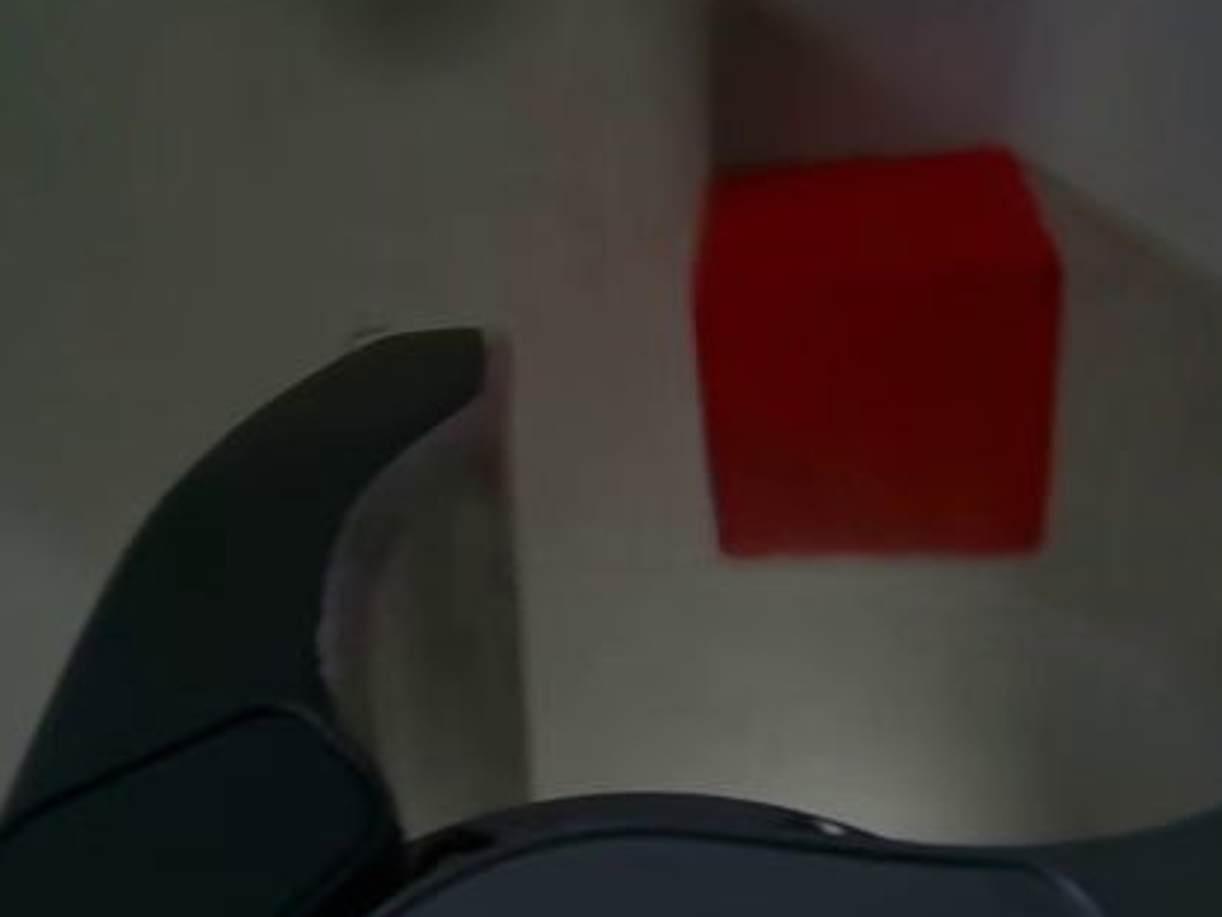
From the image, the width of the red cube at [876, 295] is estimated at 3.6 centimeters.
